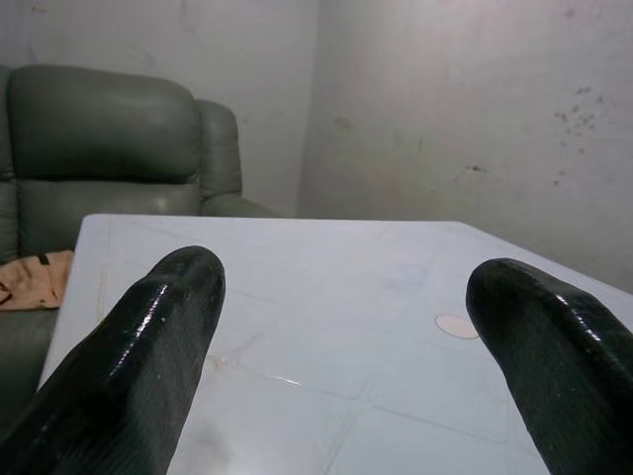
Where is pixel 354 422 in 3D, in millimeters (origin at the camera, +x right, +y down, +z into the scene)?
(24, 137, 295)

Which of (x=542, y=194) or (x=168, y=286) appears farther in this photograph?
(x=542, y=194)

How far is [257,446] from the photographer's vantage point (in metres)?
0.26

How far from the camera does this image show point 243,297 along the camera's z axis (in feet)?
1.47

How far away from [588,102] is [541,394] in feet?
3.11

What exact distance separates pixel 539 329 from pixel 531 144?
3.153 feet

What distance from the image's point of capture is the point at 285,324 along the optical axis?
0.41 m

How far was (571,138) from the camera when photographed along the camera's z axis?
0.84 meters

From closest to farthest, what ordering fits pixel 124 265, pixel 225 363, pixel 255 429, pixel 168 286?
pixel 168 286
pixel 255 429
pixel 225 363
pixel 124 265

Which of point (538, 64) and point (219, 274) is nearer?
point (219, 274)

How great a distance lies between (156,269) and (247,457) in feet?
0.70

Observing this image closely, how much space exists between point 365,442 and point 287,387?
0.07m

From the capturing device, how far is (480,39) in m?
1.01

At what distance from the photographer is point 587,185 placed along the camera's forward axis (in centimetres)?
82.5

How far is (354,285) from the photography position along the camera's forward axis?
52.2cm

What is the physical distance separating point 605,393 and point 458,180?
42.84 inches

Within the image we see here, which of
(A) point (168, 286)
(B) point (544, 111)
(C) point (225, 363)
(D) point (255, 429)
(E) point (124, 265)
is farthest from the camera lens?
(B) point (544, 111)

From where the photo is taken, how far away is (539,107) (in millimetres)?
891

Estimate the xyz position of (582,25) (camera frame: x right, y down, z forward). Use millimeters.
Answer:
(533, -431, 828)

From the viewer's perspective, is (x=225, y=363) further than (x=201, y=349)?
Yes

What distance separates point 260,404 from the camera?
29.7cm

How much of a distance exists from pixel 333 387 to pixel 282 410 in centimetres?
5.1

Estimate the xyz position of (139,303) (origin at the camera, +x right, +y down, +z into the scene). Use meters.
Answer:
(-0.032, 0.012, 0.070)
